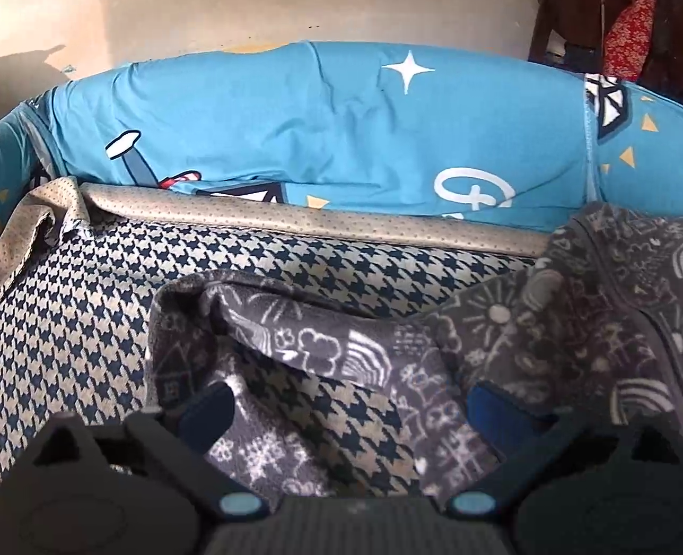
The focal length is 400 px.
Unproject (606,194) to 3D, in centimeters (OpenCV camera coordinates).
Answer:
(26.9, -8.7, 33.1)

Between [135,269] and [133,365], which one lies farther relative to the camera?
[135,269]

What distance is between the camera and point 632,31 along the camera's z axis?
72.6cm

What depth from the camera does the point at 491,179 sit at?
358mm

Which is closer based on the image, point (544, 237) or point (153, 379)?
point (153, 379)

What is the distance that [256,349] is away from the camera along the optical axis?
0.896ft

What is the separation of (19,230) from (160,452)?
480 mm

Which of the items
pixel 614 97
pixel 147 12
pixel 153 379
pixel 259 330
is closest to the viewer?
pixel 153 379

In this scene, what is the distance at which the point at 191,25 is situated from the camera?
0.629 meters

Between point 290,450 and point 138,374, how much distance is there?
144mm

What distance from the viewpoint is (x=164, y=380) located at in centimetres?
22.3

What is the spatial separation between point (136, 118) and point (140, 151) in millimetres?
43

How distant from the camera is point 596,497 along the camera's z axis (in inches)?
1.89

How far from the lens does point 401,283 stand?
1.095 ft

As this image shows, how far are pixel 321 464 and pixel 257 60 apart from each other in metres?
0.377

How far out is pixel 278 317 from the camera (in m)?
0.250

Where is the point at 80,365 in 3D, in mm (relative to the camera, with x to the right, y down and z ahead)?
(-223, 72, 278)

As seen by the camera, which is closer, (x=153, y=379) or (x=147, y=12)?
(x=153, y=379)

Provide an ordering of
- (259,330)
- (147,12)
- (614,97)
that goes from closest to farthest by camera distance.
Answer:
1. (259,330)
2. (614,97)
3. (147,12)

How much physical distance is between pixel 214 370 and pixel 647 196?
44.3 cm

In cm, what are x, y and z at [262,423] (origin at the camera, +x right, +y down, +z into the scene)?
(-4.9, 8.9, 22.7)

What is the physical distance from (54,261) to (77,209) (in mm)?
67

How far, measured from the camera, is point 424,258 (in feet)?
1.145
